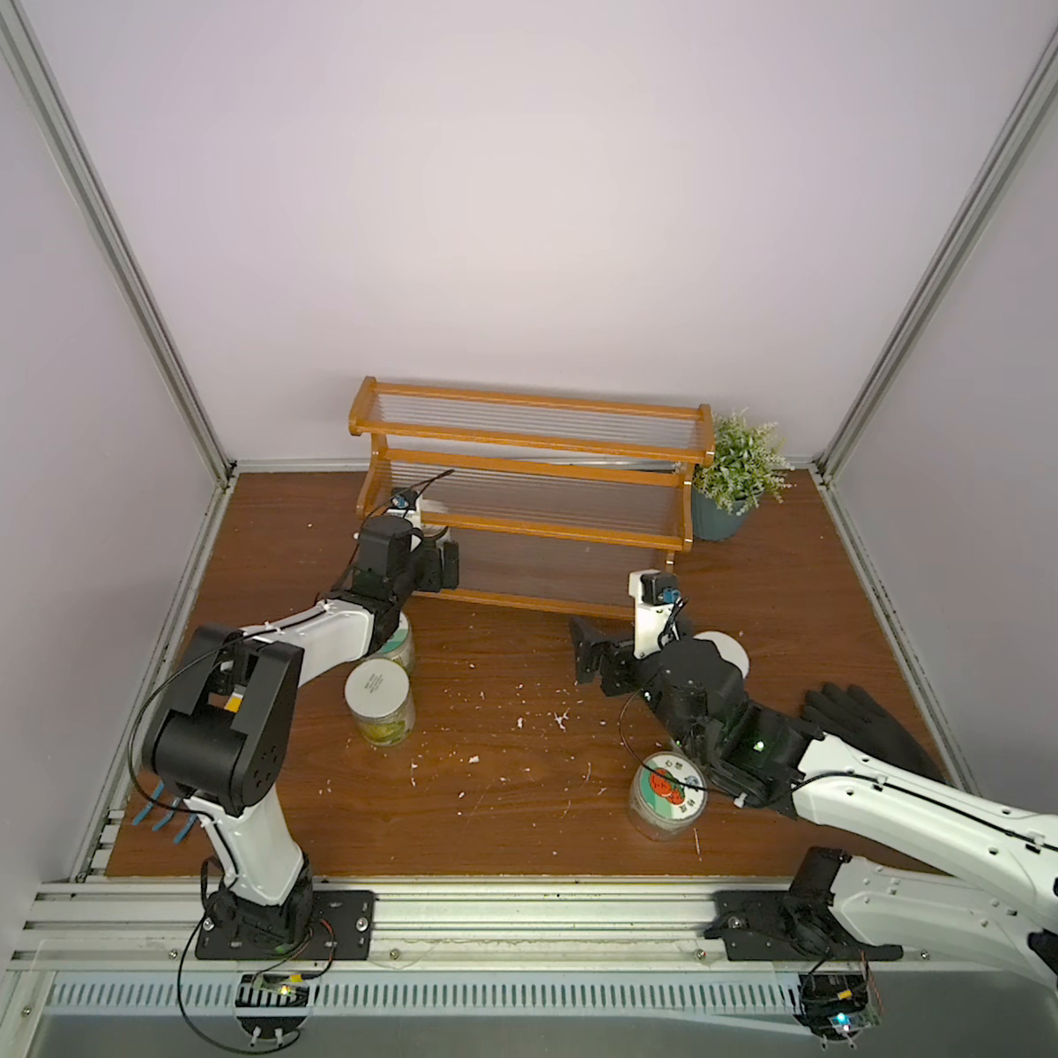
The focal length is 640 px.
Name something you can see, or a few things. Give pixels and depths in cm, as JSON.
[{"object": "aluminium front rail", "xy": [508, 932], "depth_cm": 75.4}, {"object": "small potted green plant", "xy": [748, 470], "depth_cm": 98.1}]
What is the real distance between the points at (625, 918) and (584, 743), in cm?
21.0
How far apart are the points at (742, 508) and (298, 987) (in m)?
0.873
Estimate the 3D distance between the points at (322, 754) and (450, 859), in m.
0.226
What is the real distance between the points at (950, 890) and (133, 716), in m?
1.034
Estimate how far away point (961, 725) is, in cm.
95.0
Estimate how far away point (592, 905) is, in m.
0.770
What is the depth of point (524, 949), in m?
0.737
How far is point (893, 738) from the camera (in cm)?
88.0
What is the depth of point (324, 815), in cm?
83.6
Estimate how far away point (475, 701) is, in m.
0.932
